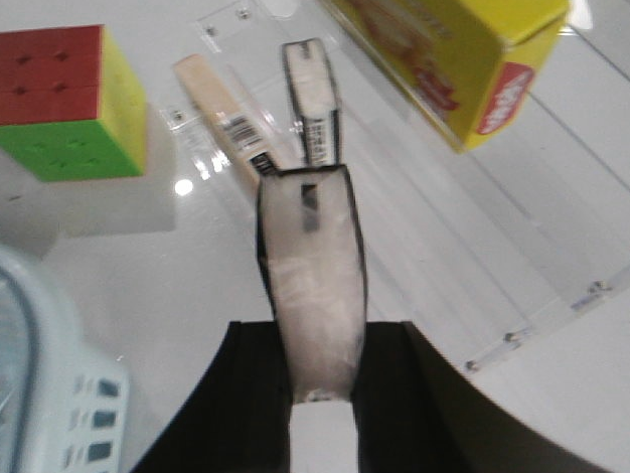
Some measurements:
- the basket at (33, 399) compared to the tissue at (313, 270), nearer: The tissue.
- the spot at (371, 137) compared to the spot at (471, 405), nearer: The spot at (471, 405).
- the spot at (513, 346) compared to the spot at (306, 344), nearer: The spot at (306, 344).
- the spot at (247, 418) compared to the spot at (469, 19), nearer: The spot at (247, 418).
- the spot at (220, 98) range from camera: 0.360m.
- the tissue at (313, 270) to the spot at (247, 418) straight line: 0.030m.
